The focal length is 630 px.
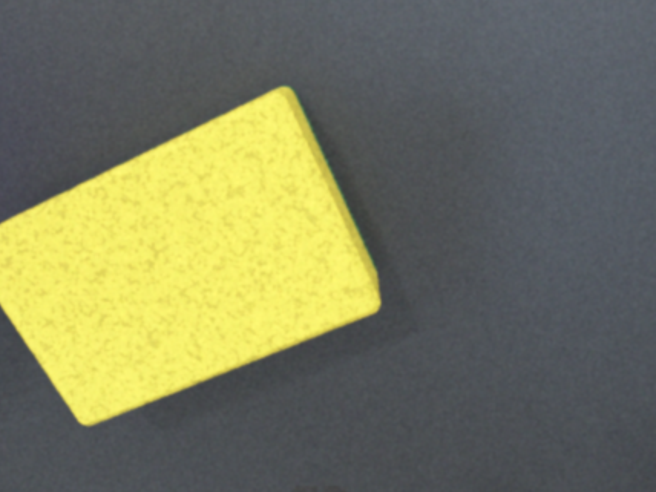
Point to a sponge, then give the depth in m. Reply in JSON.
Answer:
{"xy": [183, 261], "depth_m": 0.188}

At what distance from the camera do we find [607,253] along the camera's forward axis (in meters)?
0.218

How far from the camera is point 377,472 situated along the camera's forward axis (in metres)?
0.249

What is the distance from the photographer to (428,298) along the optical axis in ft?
0.738

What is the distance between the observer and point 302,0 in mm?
196

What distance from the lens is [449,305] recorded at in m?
0.225

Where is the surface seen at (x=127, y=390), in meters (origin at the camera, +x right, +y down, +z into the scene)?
(-0.065, 0.047, 0.203)

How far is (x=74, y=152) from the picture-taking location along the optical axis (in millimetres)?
213

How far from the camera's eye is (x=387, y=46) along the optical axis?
199 mm

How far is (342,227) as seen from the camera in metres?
0.185
